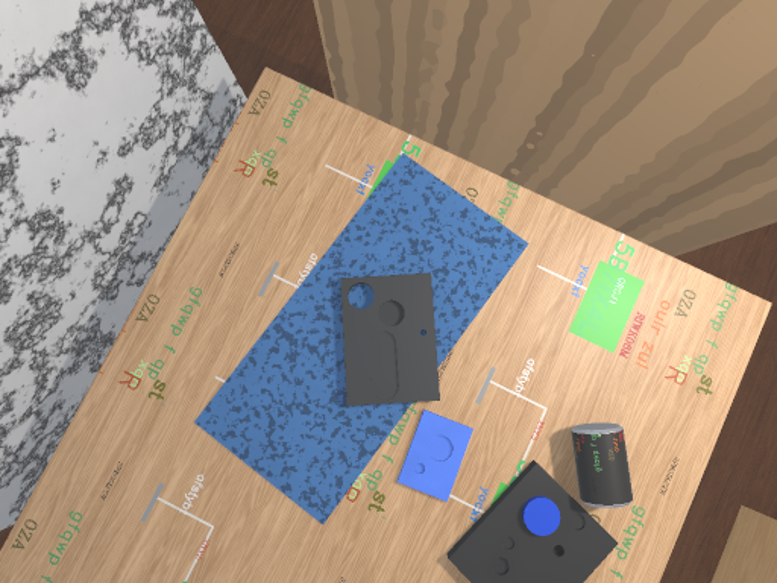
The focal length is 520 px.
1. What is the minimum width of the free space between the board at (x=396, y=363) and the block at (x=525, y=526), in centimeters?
17.1 centimetres
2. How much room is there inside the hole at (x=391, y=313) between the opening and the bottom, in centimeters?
1.1 centimetres
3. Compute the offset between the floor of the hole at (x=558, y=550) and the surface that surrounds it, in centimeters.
1.5 centimetres
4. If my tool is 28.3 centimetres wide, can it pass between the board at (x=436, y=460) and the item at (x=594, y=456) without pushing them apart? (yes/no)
No
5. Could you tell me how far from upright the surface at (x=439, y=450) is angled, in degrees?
88 degrees
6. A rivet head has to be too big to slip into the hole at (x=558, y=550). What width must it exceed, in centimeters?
1.7 centimetres
